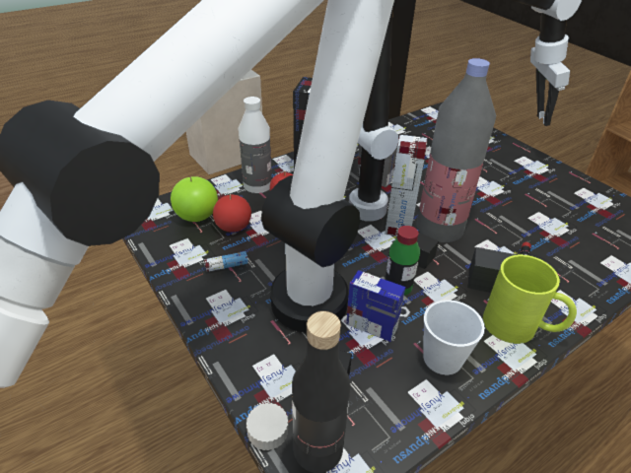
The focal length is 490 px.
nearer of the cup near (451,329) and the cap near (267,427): The cap.
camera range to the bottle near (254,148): 92.3cm.
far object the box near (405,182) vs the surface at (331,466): The box near (405,182).
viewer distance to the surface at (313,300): 70.8cm.
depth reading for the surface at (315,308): 71.1cm.
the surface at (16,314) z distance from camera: 35.6cm.
